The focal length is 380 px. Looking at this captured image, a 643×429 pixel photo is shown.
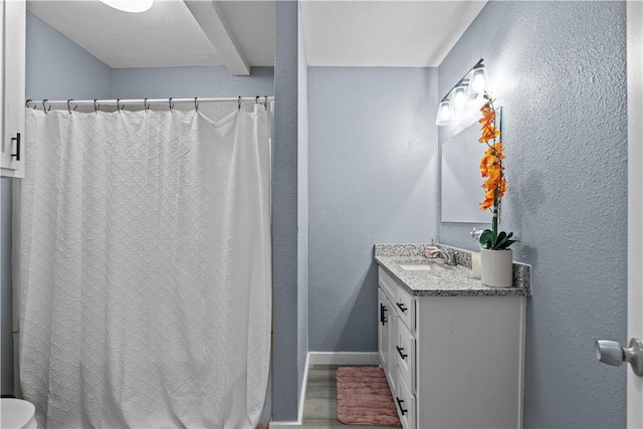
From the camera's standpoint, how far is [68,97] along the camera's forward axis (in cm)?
265

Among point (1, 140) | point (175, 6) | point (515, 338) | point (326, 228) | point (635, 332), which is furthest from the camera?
point (326, 228)

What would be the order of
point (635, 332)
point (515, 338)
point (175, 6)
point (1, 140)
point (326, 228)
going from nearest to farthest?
point (635, 332) < point (1, 140) < point (515, 338) < point (175, 6) < point (326, 228)

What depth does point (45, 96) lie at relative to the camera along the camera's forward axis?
244 centimetres

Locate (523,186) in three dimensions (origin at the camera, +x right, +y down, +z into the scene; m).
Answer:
(0.95, -0.13, 1.78)

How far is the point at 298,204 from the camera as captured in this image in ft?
6.70

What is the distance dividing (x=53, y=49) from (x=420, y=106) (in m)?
2.67

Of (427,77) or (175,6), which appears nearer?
(175,6)

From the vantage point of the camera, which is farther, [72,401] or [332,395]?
[332,395]

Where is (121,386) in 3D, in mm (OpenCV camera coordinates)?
(-1025, 879, 1937)

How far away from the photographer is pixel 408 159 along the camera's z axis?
307 centimetres

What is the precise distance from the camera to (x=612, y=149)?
123 cm

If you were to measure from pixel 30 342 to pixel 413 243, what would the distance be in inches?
100

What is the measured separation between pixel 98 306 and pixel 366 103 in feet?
7.63

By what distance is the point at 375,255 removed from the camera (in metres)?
3.03

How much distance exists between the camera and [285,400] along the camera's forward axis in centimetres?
192

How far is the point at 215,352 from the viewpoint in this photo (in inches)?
76.0

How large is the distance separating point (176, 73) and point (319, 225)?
1.75m

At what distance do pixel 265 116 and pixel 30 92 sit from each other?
1.56 meters

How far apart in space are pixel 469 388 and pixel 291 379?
85cm

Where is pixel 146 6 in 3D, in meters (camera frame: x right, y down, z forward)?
(-0.92, -1.09, 1.98)

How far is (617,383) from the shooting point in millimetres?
1206

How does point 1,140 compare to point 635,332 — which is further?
point 1,140
